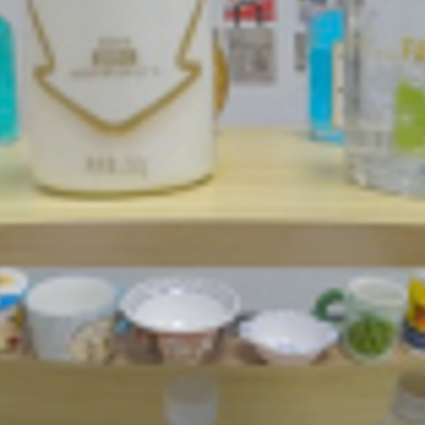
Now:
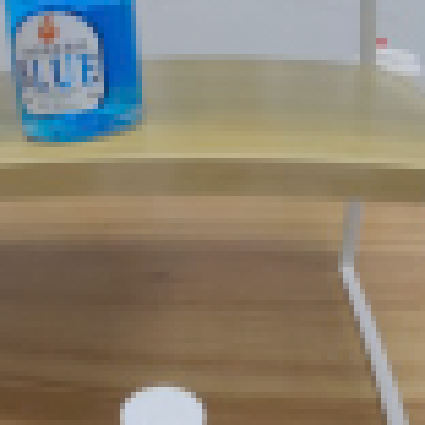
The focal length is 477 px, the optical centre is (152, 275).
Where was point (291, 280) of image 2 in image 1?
out of view
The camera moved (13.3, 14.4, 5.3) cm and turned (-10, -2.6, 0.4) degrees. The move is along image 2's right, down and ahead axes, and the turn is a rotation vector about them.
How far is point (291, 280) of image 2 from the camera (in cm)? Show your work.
Same point in image 1: out of view, so can't triangulate
Depth ≈ 34.6 cm
